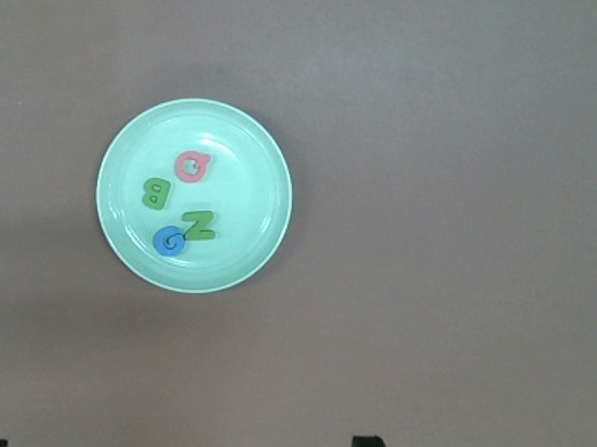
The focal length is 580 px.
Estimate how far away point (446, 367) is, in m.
0.638
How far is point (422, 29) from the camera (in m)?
0.578
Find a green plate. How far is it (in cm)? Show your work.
Location: (193, 189)
Opposite edges: (98, 195), (291, 195)
Span in the image = 291 - 98 = 193 px
Physical span ≈ 19.6 cm
Distance from the camera = focal length × physical span / span in the image = 580 × 19.6 / 193 = 58.9 cm
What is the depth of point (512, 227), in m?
0.609
